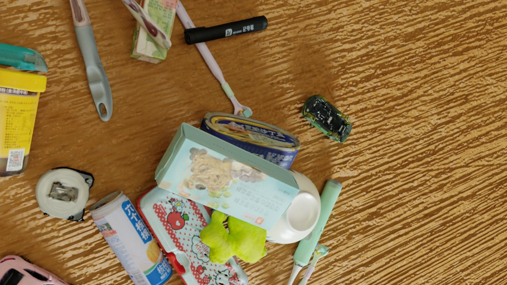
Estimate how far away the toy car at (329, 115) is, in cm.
70.1
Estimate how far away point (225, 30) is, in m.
0.61
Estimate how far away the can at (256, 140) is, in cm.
62.7
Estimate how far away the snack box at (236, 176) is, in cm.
57.6
